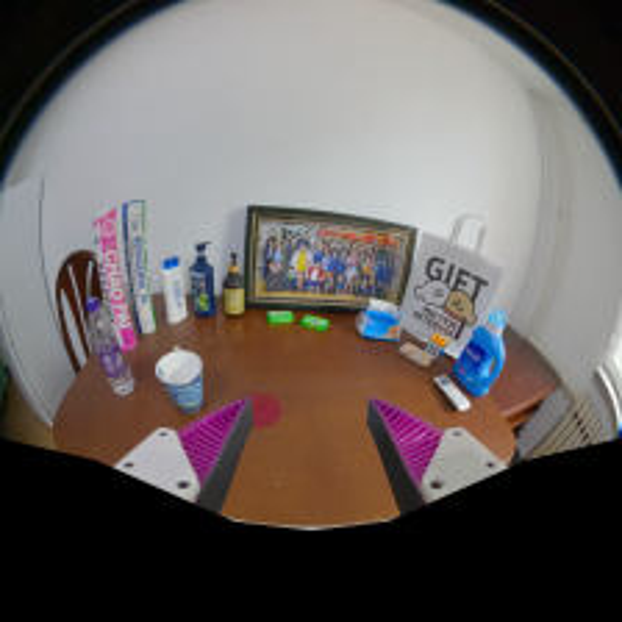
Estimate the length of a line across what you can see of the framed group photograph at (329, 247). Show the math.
Real size ≈ 32.9 cm
Endpoints: (325, 308), (332, 214)
Size in pixels = √((332 − 325)² + (308 − 214)²) = 94 px
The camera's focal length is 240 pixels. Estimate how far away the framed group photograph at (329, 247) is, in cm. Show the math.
Distance from the camera = focal length × real size / size in pixels = 240 × 32.9 / 94 = 84.0 cm
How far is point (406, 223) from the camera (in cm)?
86.6
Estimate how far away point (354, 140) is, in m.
0.690
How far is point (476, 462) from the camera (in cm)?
6.0
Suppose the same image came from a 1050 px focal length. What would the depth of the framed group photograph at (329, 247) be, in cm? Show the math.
Distance from the camera = focal length × real size / size in pixels = 1050 × 32.9 / 94 = 367.5 cm
